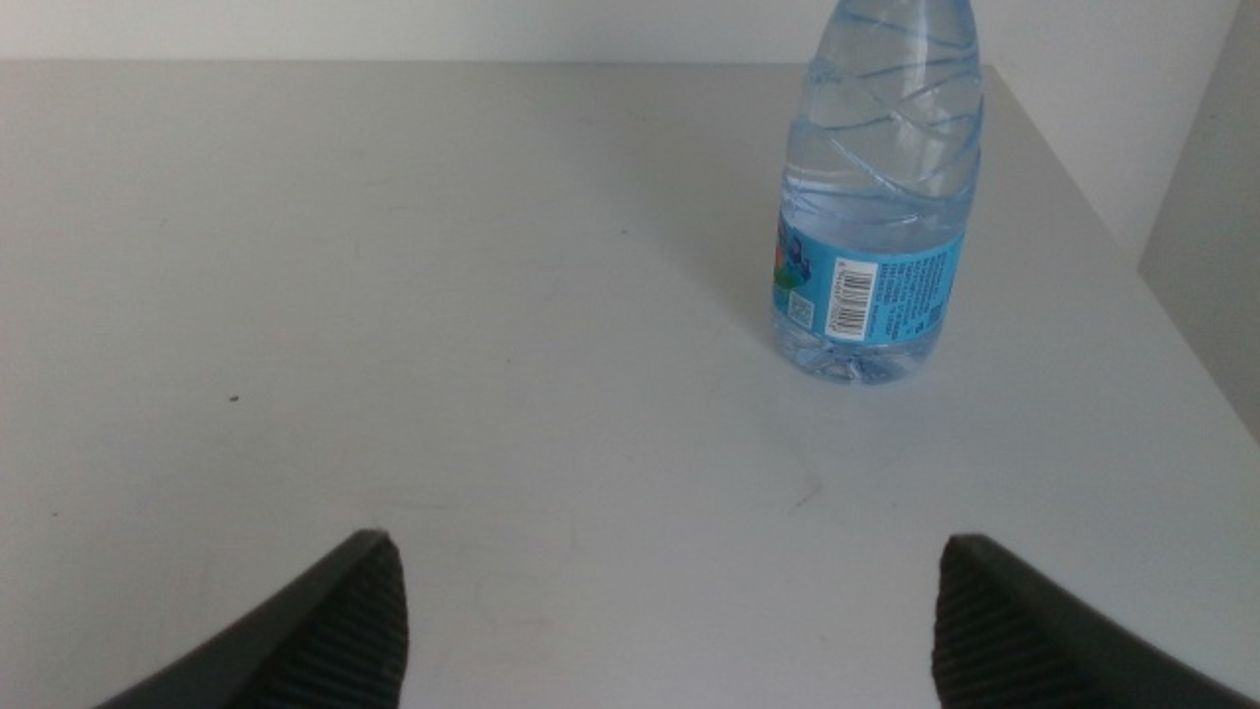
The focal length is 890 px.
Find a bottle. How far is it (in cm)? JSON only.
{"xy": [881, 174], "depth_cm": 29.1}
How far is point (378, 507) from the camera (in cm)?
30.0
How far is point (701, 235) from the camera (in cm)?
43.3
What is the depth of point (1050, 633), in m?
0.089
